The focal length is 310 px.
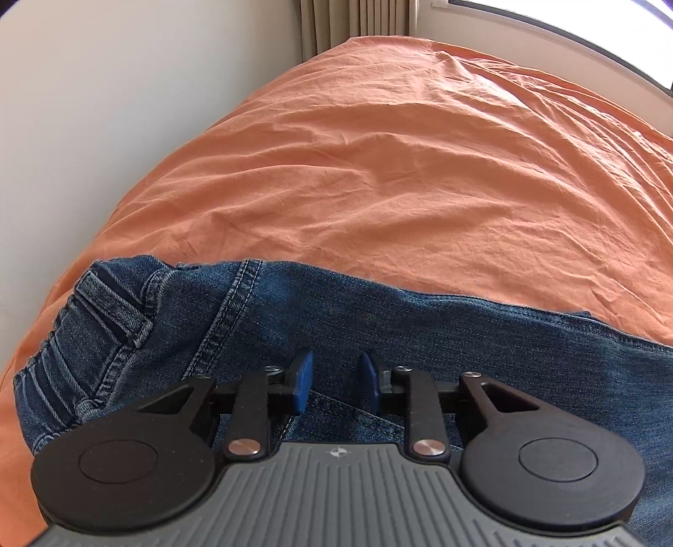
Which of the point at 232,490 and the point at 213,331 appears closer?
the point at 232,490

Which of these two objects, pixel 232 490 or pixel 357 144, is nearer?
pixel 232 490

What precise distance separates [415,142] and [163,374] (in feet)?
0.97

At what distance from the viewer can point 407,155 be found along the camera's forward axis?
0.28 metres

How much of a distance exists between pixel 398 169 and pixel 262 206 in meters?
0.13

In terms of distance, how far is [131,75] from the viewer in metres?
0.55

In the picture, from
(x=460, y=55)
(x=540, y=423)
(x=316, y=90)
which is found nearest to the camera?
(x=540, y=423)

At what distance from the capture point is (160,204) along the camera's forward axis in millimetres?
238

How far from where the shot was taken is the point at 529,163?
0.946 feet

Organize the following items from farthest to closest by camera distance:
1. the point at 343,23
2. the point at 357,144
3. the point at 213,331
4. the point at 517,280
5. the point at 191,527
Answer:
the point at 343,23 → the point at 357,144 → the point at 517,280 → the point at 213,331 → the point at 191,527

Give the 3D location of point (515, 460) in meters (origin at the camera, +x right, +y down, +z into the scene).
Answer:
(0.038, 0.038, 0.050)

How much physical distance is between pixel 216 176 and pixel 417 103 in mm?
245

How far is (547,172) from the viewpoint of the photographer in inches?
11.11

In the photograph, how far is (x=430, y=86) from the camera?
15.47 inches

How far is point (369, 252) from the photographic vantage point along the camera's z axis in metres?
0.22

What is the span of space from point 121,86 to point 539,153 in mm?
903

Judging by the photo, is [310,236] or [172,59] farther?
[172,59]

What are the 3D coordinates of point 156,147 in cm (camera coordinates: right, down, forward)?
(-52.7, -39.1, 74.4)

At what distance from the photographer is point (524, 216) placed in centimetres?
24.4

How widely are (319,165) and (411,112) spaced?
0.452 ft

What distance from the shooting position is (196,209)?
23.6 centimetres

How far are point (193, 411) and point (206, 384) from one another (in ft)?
0.06

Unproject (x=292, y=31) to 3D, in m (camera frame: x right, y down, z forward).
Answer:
(-0.201, -1.117, 1.063)
